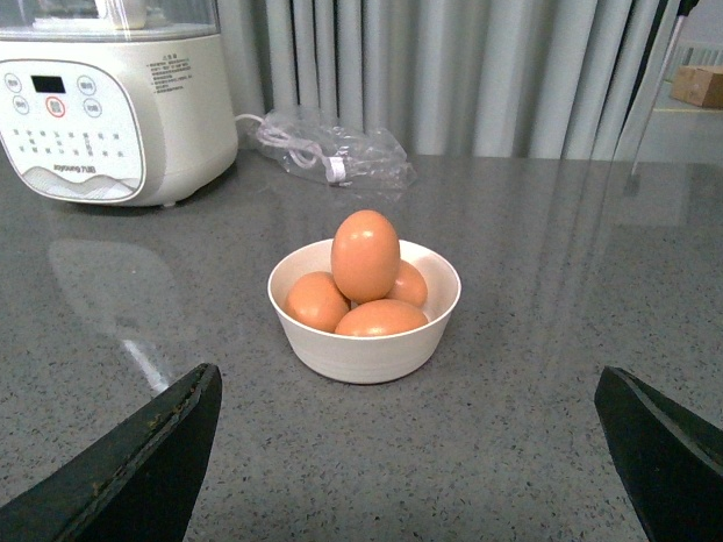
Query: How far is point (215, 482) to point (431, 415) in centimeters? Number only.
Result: 11.4
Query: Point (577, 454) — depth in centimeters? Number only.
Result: 22.8
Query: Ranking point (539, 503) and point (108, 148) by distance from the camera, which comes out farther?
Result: point (108, 148)
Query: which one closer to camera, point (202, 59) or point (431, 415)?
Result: point (431, 415)
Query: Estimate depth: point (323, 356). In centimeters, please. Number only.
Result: 25.5
